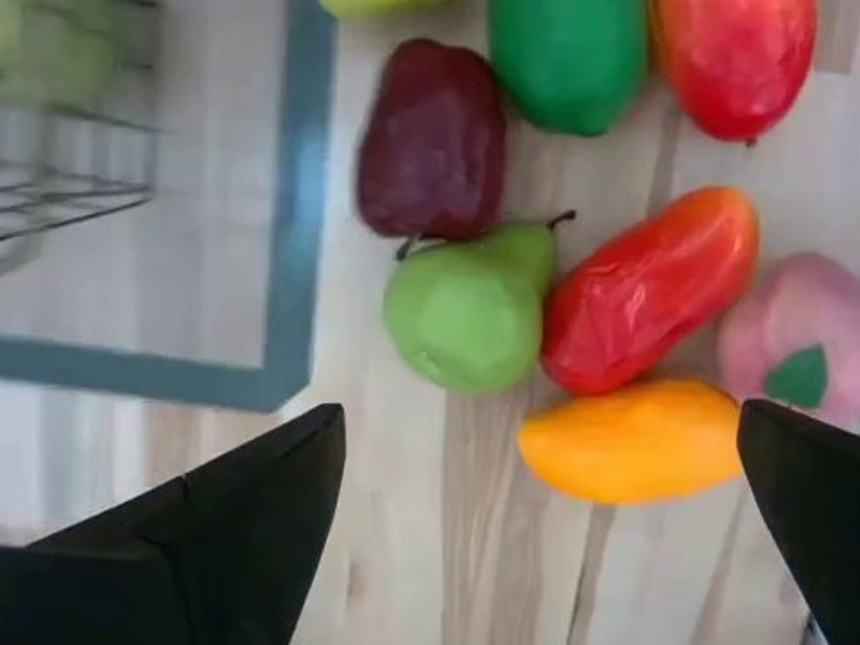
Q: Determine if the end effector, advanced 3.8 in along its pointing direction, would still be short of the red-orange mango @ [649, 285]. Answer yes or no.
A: yes
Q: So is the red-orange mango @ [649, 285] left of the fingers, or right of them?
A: Hmm, right.
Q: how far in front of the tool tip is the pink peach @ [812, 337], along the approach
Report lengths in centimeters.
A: 12 cm ahead.
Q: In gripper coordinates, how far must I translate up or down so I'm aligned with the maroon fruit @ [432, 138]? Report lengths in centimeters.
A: Move 5 cm up.
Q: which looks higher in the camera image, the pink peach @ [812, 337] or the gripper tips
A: In the camera image, the pink peach @ [812, 337] appears higher than the gripper tips.
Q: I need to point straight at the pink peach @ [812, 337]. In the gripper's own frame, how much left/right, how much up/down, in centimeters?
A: Move the gripper 12 cm right and 3 cm down.
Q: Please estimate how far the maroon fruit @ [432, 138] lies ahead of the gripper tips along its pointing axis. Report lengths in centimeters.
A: 15 cm.
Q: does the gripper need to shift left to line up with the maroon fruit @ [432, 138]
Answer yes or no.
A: yes
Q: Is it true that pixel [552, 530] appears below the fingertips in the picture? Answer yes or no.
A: Yes.
